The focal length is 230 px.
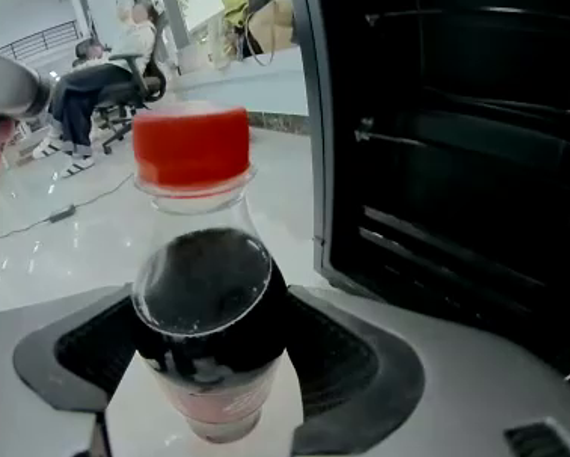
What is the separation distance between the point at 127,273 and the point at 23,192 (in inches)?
57.93

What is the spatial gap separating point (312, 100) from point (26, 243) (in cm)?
103.8

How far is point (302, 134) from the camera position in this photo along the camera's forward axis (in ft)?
3.217

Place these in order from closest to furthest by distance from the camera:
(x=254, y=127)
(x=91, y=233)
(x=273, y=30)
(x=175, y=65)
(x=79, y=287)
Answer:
1. (x=79, y=287)
2. (x=91, y=233)
3. (x=273, y=30)
4. (x=254, y=127)
5. (x=175, y=65)

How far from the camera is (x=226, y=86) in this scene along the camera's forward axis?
44.69 inches

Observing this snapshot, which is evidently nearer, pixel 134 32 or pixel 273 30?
pixel 273 30

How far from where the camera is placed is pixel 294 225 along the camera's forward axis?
55.3cm

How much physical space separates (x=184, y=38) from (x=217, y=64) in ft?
3.168

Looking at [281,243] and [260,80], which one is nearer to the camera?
[281,243]

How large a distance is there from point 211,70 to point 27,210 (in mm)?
1380

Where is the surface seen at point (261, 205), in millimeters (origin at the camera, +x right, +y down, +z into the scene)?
(-62, -60, 620)

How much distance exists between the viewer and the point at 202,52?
1.268 metres

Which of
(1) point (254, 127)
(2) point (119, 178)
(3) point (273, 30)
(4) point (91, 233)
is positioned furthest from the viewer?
(1) point (254, 127)

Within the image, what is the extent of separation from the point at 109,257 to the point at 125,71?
4.175ft

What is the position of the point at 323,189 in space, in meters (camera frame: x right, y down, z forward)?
(0.052, -0.051, 0.310)

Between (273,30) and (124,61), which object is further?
(124,61)

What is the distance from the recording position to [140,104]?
121.6cm

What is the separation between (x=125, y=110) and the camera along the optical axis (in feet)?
4.185

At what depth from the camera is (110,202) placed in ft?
2.286

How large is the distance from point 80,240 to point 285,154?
31.13 inches

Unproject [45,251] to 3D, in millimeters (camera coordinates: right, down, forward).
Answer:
(-747, 127, 488)

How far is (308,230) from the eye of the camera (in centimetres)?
53.7

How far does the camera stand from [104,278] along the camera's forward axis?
1.431 feet
